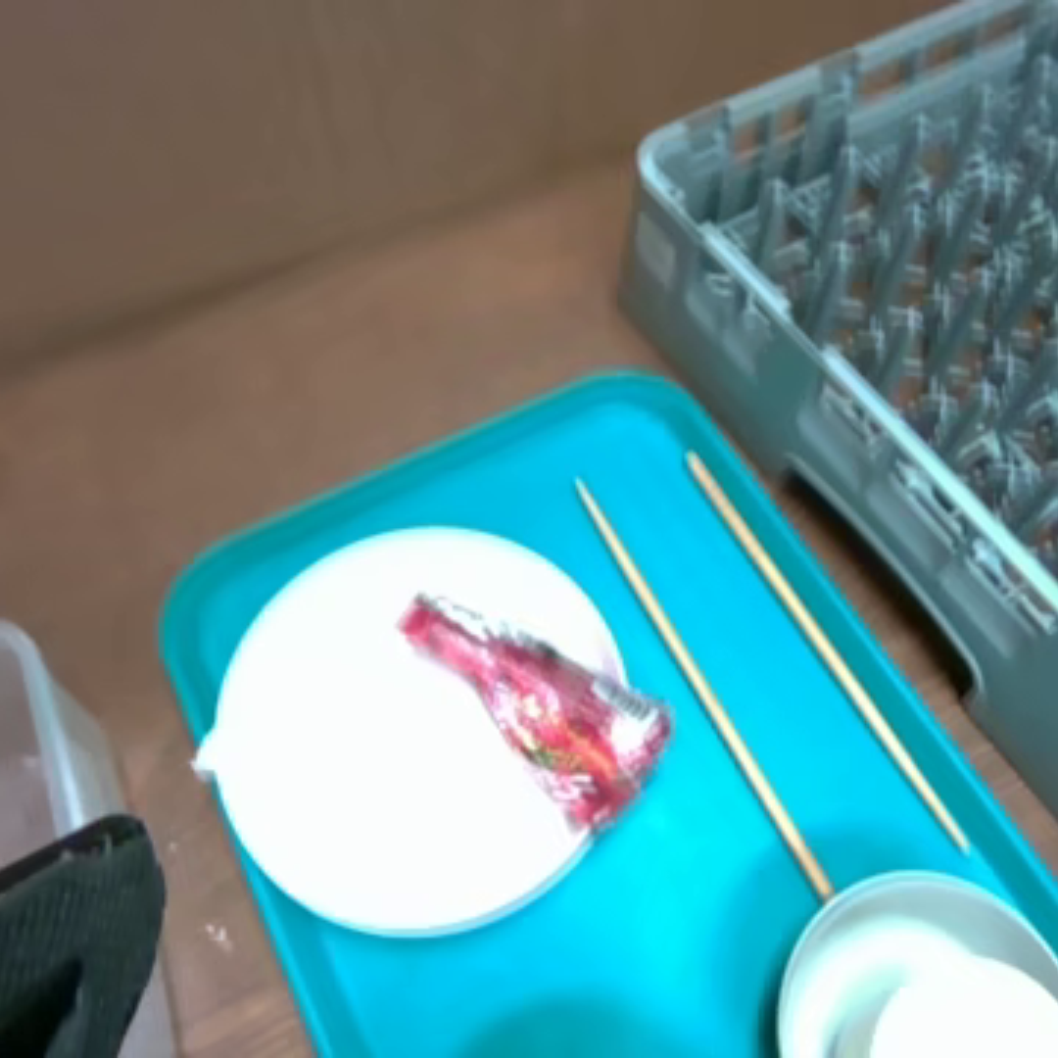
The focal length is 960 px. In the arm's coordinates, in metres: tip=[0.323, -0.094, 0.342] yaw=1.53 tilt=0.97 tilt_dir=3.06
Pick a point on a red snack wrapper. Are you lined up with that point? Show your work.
Red snack wrapper: at (580, 724)
Where the gripper would land if it went straight down: (566, 1016)
Error right in the picture ≈ 0.001 m
Error up in the picture ≈ 0.116 m
Picture right, in the arm's axes = (cos(yaw), sin(yaw)) = (cos(1.53), sin(1.53)) = (0.041, 0.999)
Picture up, in the arm's axes = (-sin(yaw), cos(yaw)) = (-0.999, 0.041)
Move = error right · picture right + error up · picture up = 0.001 · (0.041, 0.999) + 0.116 · (-0.999, 0.041) = (-0.116, 0.006) m
New position = tip + move = (0.323, -0.094) + (-0.116, 0.006) = (0.207, -0.088) m
Length of the move = √((-0.116)² + 0.006²) = 0.116 m
Lined up (within 0.02 m)? 0.116 ≥ 0.02, so no
